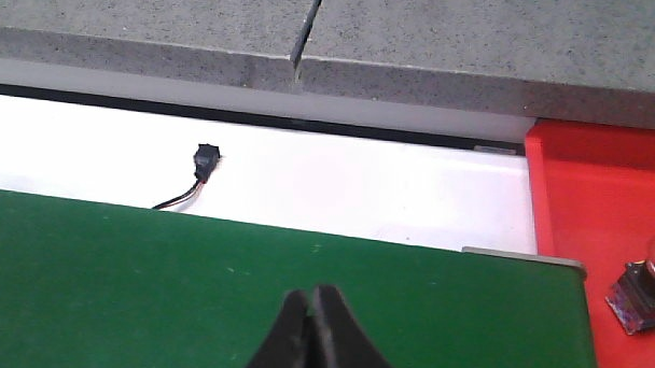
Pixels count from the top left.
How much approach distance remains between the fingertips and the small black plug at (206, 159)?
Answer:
382 mm
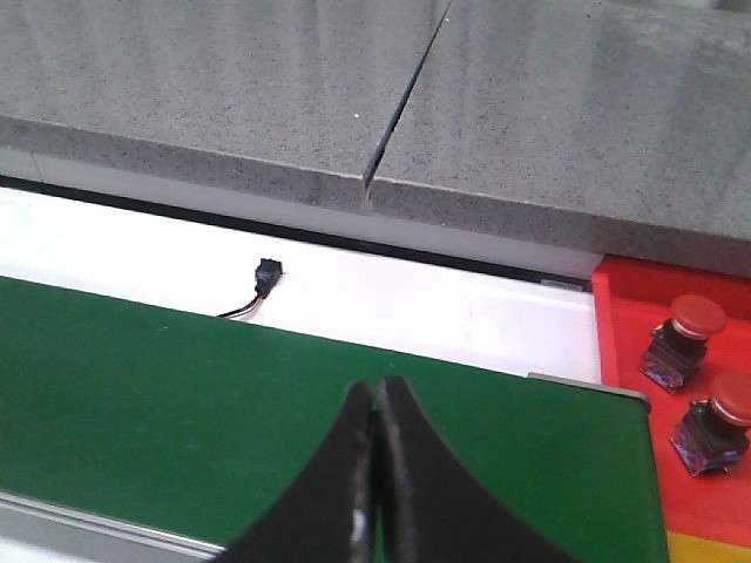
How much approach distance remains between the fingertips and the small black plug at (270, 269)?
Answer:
405 mm
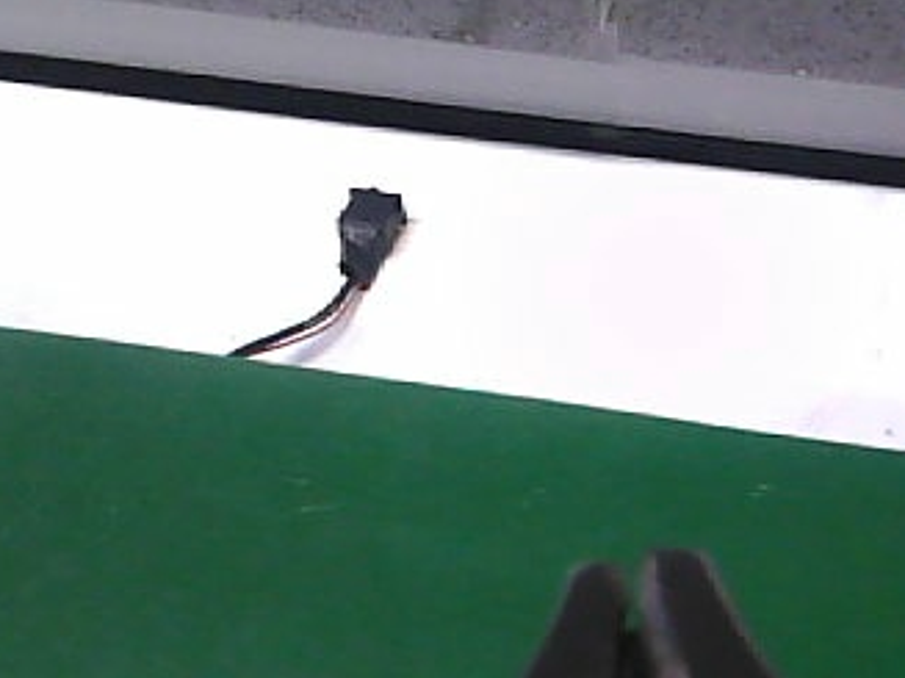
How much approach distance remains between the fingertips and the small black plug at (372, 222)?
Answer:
386 mm
